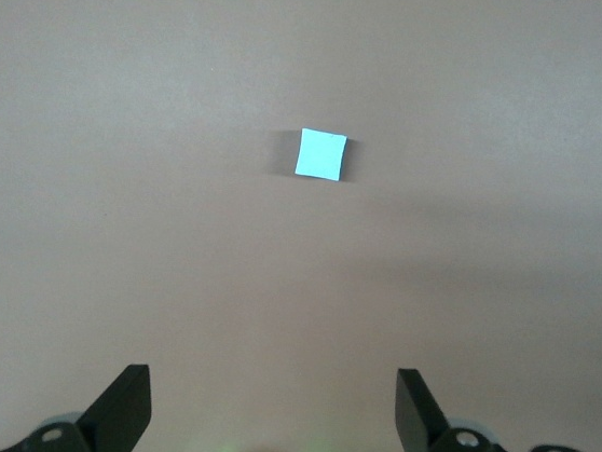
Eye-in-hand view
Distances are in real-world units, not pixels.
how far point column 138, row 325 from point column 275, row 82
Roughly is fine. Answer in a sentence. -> The distance of point column 138, row 325 from point column 275, row 82 is about 44 cm.
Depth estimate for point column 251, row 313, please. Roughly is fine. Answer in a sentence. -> The distance between the lens and point column 251, row 313 is 66 cm.
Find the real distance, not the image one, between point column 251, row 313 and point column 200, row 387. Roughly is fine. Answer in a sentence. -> A string stretched from point column 251, row 313 to point column 200, row 387 would measure 16 cm.
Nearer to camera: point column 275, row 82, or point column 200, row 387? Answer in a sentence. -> Depth-wise, of point column 275, row 82 and point column 200, row 387, the nearer is point column 275, row 82.
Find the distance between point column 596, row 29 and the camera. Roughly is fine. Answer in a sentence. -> Point column 596, row 29 appears at a camera distance of 57 cm.
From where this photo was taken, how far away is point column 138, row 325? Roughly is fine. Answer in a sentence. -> Point column 138, row 325 is at a depth of 67 cm.
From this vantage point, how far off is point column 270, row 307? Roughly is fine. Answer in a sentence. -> Relative to the camera, point column 270, row 307 sits at a depth of 66 cm.
